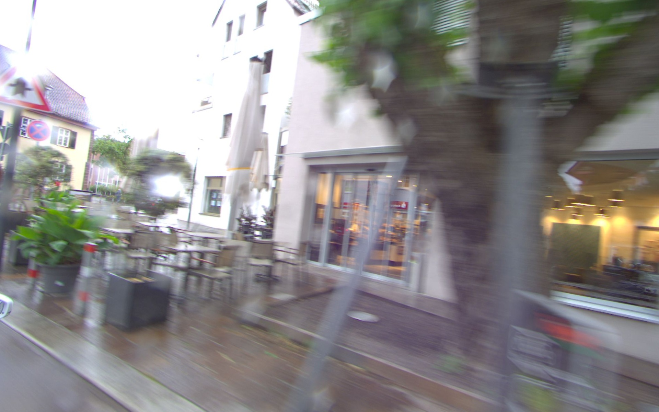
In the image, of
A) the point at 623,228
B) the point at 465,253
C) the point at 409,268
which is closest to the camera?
the point at 465,253

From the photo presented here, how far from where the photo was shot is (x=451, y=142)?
2.26 meters

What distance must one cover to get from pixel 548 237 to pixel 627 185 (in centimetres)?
803

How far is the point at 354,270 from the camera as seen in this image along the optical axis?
9.09 meters

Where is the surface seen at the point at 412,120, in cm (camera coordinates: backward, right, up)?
(-220, 53, 59)

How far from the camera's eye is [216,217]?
19.8m

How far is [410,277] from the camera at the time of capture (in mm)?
7378

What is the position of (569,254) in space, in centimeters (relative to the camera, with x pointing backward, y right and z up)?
(-1415, 999, -159)

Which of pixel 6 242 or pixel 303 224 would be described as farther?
pixel 303 224

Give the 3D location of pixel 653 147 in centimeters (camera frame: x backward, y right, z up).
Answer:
(-500, 475, 96)

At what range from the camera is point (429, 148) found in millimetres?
2278

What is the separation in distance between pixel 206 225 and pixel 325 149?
13.5 m

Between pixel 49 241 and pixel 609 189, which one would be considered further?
pixel 609 189

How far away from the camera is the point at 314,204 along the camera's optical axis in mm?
10071

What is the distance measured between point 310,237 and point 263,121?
4.70m

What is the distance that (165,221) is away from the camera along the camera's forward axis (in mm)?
3798

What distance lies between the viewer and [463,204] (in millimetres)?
2472

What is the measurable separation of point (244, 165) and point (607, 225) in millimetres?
14745

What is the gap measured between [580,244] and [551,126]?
47.5 feet

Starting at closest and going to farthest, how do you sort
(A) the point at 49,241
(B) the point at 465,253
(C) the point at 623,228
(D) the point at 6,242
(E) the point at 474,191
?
(E) the point at 474,191 → (B) the point at 465,253 → (A) the point at 49,241 → (D) the point at 6,242 → (C) the point at 623,228

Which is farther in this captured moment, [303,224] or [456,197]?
[303,224]

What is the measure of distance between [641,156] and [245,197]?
20.9 feet

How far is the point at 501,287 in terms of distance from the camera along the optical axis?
279 centimetres
